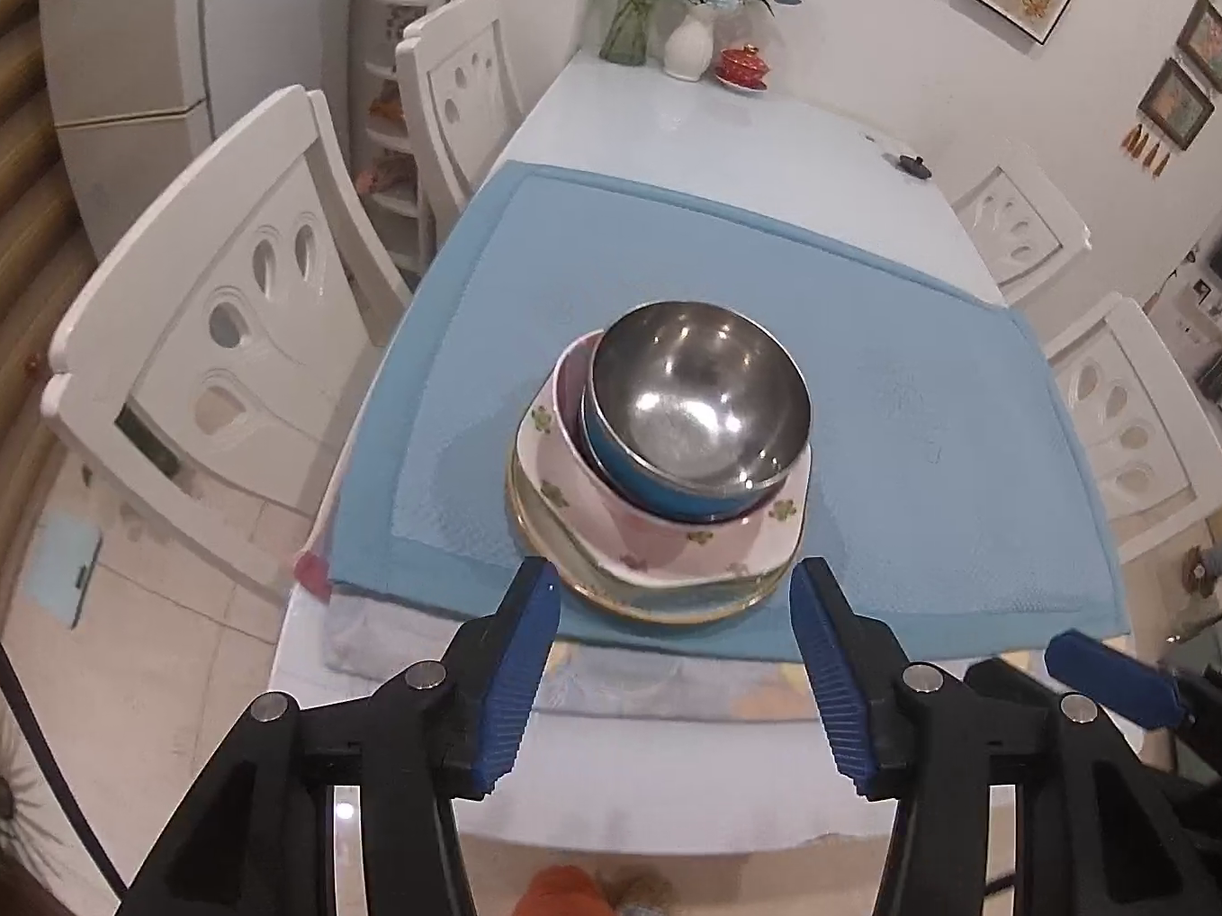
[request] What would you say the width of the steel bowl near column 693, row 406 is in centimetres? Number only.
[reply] 11.1
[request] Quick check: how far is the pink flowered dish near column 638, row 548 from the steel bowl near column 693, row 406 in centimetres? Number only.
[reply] 8.5
